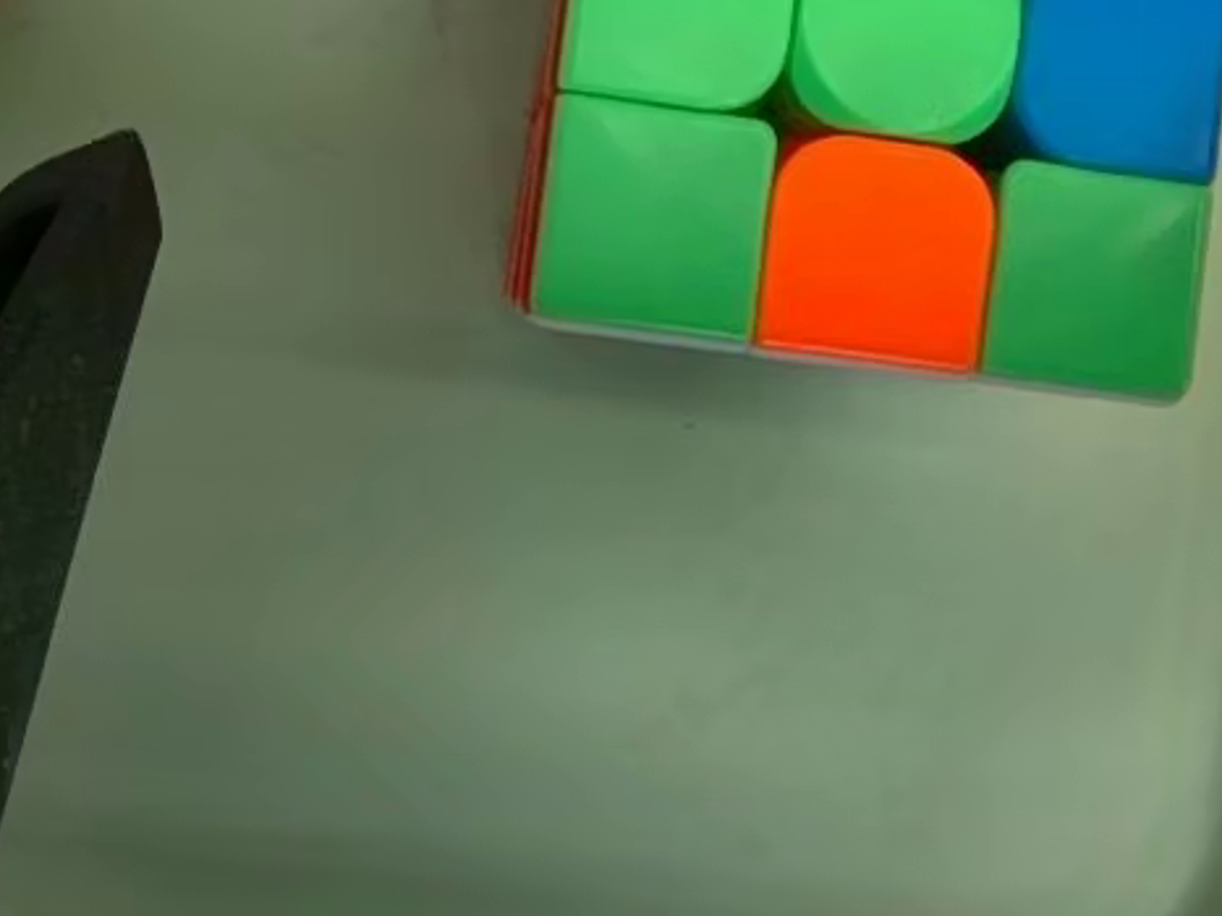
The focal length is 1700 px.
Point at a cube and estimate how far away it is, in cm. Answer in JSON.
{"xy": [1095, 231], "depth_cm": 13.8}
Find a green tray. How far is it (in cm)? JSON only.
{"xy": [689, 728], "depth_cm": 19.0}
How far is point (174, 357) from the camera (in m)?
0.185
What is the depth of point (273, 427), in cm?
18.6
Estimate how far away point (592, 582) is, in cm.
18.9
